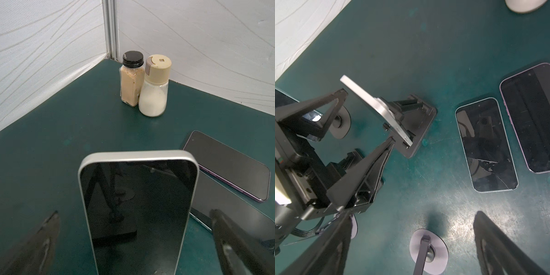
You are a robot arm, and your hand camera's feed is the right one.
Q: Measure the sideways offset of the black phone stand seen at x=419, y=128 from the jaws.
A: About 1.7 cm right.
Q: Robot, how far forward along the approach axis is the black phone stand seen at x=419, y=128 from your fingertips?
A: 22.2 cm or so.
